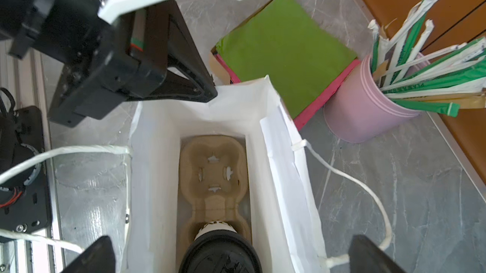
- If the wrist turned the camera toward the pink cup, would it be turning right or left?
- Right
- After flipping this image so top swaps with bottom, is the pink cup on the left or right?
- Right
